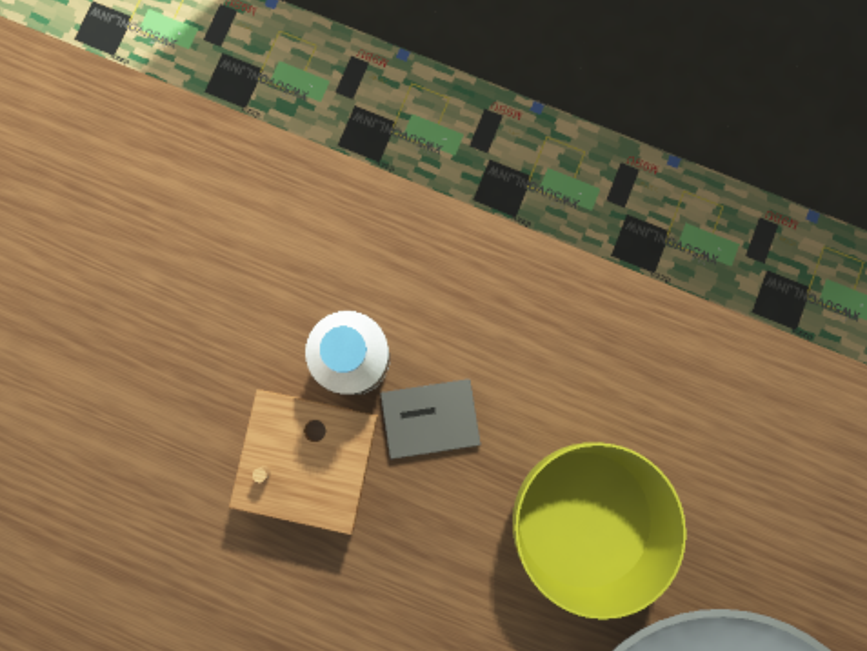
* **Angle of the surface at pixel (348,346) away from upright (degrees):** 90 degrees
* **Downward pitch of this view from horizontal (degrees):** 85 degrees
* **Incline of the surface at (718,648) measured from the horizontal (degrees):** 46 degrees
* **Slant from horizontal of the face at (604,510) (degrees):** 0 degrees
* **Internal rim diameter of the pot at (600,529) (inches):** 4.6 inches
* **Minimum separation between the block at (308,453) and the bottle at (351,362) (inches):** 0.4 inches
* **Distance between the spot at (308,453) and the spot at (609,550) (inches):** 9.5 inches
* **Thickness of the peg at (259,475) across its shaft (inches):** 0.4 inches
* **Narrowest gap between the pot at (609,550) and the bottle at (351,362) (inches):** 5.0 inches
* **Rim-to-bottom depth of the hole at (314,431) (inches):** 0.7 inches
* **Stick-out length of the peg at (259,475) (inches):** 0.8 inches
